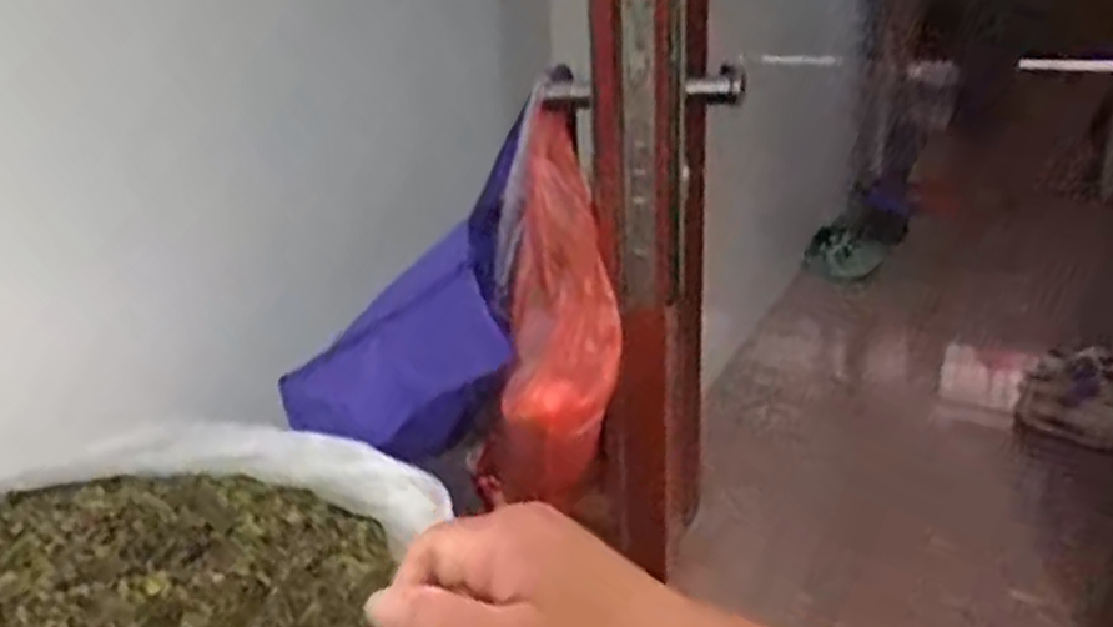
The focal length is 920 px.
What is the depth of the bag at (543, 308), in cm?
73.6
